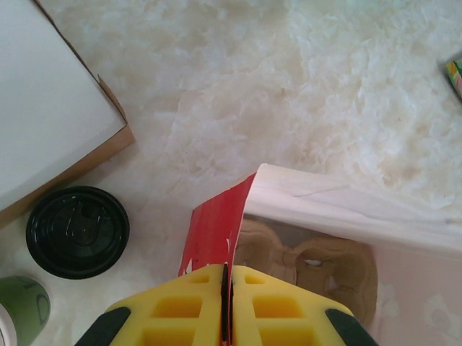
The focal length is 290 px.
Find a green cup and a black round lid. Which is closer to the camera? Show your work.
Green cup: at (24, 300), depth ~ 23.0 cm
Black round lid: at (77, 230), depth ~ 28.3 cm
Comparison: 23.0 < 28.3
Closer: green cup
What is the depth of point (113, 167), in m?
0.318
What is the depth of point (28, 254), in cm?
28.8
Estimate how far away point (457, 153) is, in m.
0.415
